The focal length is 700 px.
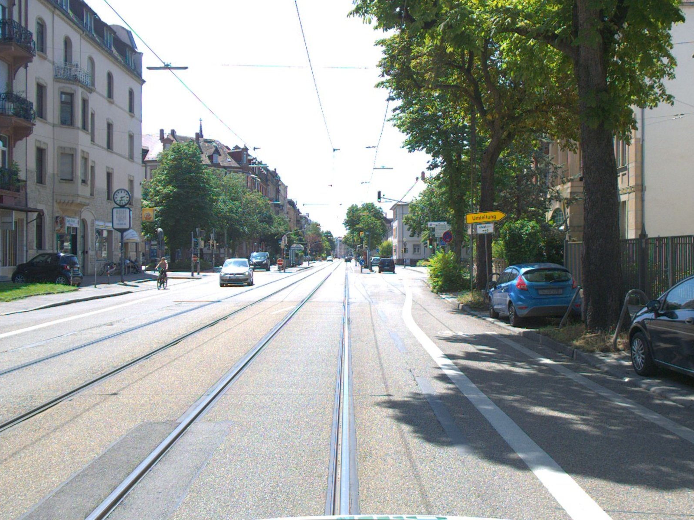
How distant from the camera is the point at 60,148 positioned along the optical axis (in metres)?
41.2

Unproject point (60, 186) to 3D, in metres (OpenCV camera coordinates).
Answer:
(-16.79, -4.13, 41.17)

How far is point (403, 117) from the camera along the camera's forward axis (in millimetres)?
31415

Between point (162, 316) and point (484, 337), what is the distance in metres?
8.24

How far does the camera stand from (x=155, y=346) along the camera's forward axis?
11.8m

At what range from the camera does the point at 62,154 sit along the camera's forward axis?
41326 millimetres

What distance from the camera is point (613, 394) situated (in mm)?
8329

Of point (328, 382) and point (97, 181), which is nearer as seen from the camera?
point (328, 382)

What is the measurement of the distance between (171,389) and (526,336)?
355 inches

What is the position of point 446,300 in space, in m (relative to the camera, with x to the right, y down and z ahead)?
(3.81, 1.48, 26.74)

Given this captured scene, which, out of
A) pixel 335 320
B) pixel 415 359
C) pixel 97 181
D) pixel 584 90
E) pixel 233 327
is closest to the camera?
pixel 415 359

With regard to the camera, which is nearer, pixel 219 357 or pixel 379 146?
pixel 219 357

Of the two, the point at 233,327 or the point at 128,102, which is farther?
the point at 128,102

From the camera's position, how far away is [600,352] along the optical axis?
37.3ft

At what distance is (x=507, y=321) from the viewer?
1790 centimetres

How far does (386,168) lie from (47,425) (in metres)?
53.2

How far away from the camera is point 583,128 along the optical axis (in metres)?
13.0

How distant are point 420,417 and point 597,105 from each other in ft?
27.0

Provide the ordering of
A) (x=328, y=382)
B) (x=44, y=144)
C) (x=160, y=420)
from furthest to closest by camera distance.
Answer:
(x=44, y=144)
(x=328, y=382)
(x=160, y=420)

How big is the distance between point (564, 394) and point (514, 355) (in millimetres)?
3424

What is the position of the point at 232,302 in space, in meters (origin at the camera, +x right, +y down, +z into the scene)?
(-3.81, 1.35, 23.42)

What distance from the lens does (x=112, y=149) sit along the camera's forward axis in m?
51.5

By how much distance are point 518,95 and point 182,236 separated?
59.2 meters
